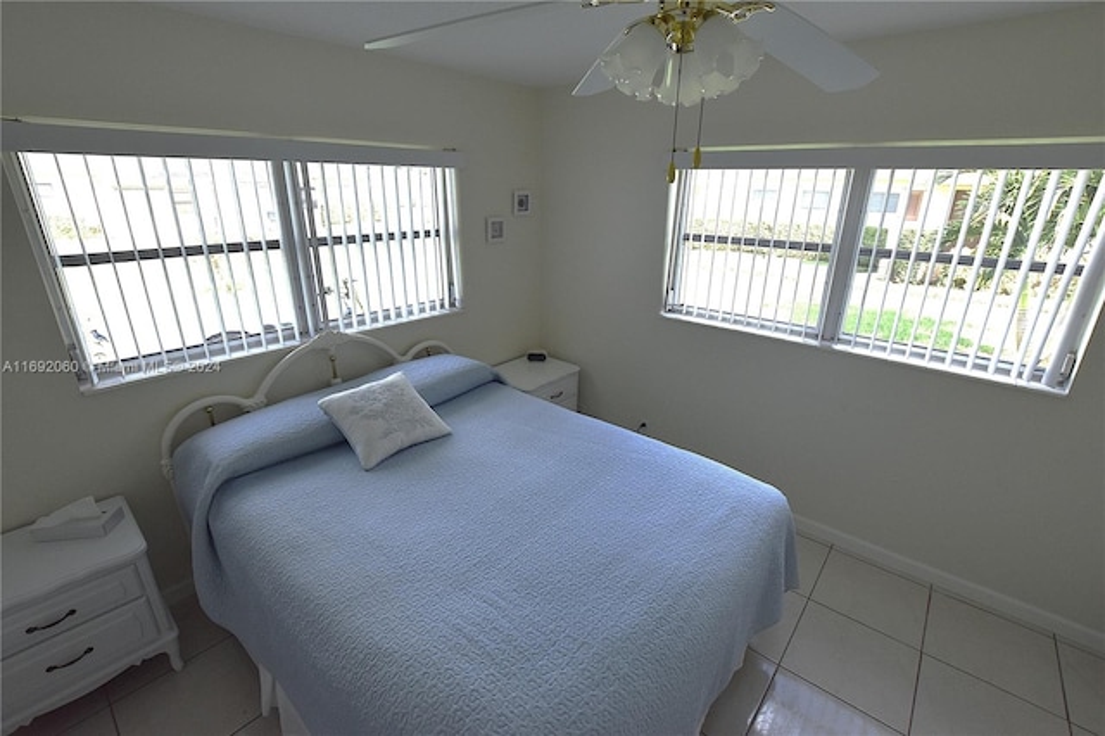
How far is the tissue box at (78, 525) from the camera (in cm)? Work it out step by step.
Endpoints: (33, 539), (125, 515)
Real size ≈ 32.3 cm
Size in pixels = √((125 - 33)² + (539 - 515)²) = 95 px
Focal length ≈ 490 px
Depth = focal length · real size / size in pixels = 490 · 32.3 / 95 = 166.6 cm
